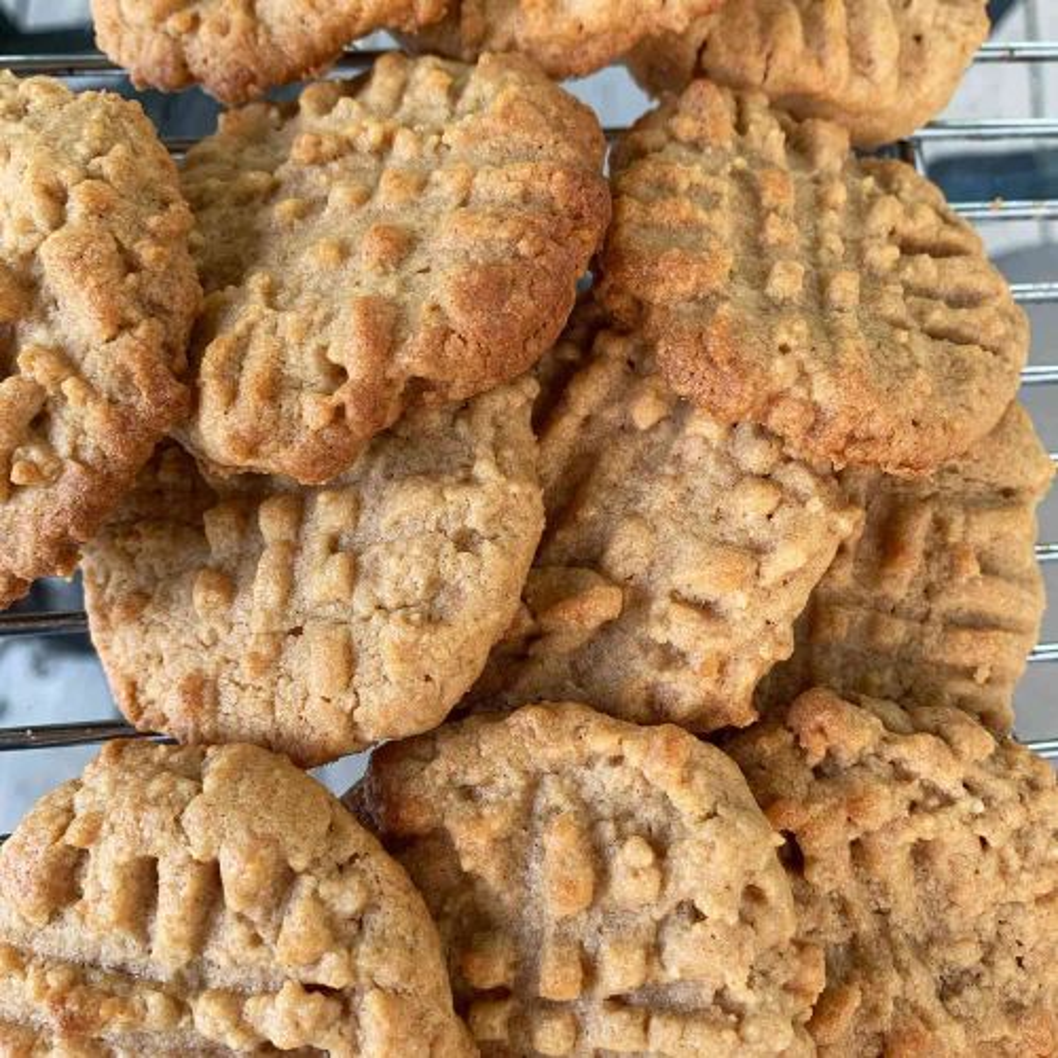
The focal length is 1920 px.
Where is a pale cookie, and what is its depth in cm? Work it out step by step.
Pixel: (322, 585)
Edge pixels: (106, 665), (538, 504)
Span in pixels = sqrt((538 - 106)^2 + (665 - 504)^2) = 461 px
True span: about 6.6 cm
Depth = focal length * true span / span in pixels = 1920 * 6.6 / 461 = 27.5 cm
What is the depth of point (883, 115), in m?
0.31
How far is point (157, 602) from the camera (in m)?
0.28
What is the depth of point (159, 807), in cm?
26.5
